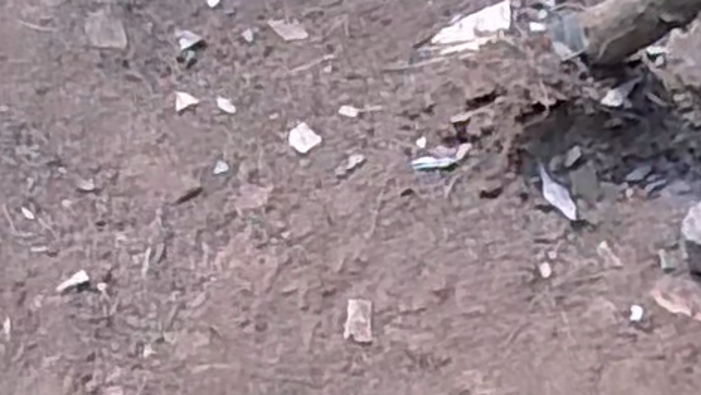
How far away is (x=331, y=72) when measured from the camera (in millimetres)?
1358

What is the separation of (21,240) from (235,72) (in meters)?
0.38

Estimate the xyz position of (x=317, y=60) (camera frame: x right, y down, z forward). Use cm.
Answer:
(-4.7, -19.6, 137.6)

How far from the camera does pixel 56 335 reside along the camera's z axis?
3.563 ft

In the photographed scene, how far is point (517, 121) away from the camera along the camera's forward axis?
47.72 inches

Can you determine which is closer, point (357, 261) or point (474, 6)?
point (357, 261)

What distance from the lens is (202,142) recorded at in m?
1.23

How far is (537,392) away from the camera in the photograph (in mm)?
1089

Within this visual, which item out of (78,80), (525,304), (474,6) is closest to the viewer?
(525,304)

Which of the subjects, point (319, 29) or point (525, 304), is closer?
point (525, 304)

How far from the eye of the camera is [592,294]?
1.14m

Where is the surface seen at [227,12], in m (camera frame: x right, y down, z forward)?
(-0.185, -0.279, 1.440)

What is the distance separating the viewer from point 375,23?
4.692ft

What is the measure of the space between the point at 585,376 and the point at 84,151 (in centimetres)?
65.7

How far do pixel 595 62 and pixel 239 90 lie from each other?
18.29 inches

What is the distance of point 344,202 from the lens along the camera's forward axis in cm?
119.4

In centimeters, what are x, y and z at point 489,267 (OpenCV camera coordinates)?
(16.2, 8.1, 116.0)

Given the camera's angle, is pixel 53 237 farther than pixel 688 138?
No

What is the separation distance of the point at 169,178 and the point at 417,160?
0.31 metres

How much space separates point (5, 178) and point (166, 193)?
8.01 inches

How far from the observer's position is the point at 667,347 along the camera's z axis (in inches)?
44.16

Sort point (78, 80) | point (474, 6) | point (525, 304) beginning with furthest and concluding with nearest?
point (474, 6)
point (78, 80)
point (525, 304)

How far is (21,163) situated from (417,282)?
0.51 metres
